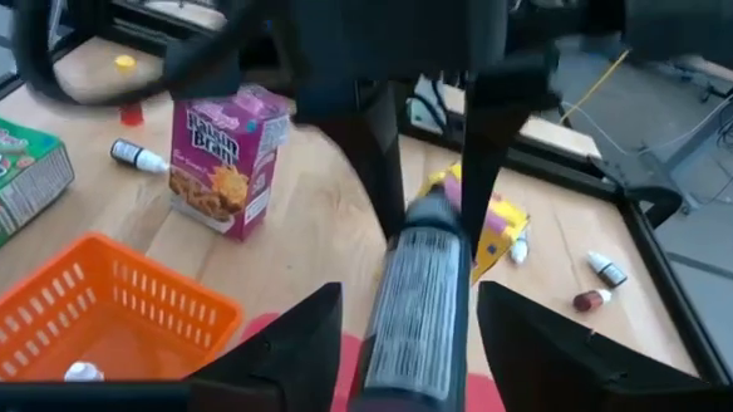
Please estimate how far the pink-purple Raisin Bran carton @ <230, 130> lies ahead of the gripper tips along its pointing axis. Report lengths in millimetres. The forward distance from the fingertips along the approach axis to the pink-purple Raisin Bran carton @ <230, 130> is 177 mm.
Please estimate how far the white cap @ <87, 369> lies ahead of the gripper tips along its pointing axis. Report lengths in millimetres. The forward distance from the fingertips along the approach axis to the white cap @ <87, 369> is 76 mm.
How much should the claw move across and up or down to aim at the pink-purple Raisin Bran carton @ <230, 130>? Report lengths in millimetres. Relative to where the gripper currently aims, the pink-purple Raisin Bran carton @ <230, 130> lies 103 mm to the left and 22 mm up.
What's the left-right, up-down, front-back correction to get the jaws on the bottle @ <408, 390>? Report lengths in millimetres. Along the gripper's own axes, the bottle @ <408, 390> is offset from the fingertips by 0 mm to the left, 23 mm down and 9 mm back.
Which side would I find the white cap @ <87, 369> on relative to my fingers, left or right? In this image, the white cap @ <87, 369> sits on the gripper's left.
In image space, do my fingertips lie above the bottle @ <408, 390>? Yes.
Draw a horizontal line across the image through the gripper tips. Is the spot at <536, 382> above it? No.
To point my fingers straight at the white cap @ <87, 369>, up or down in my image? In the camera picture, the jaws need to travel toward the white cap @ <87, 369> by going down.
